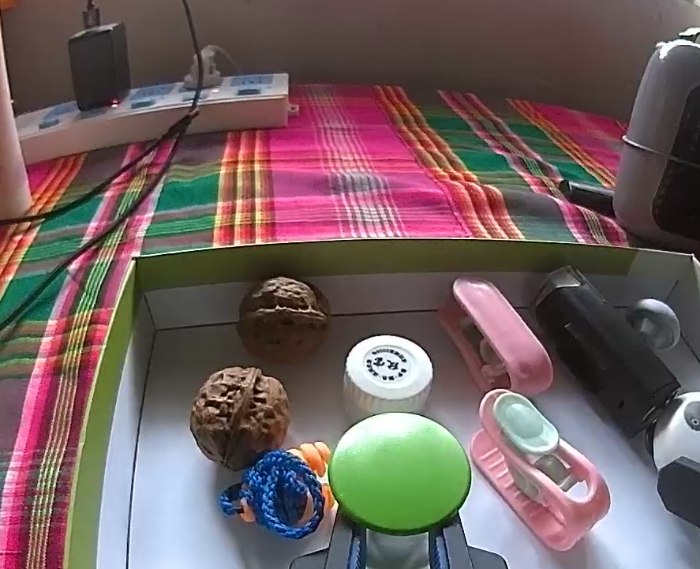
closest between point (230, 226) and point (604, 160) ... point (230, 226)
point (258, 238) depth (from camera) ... 23.1 cm
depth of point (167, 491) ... 12.9 cm
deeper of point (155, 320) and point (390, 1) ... point (390, 1)
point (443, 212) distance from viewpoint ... 26.2 cm
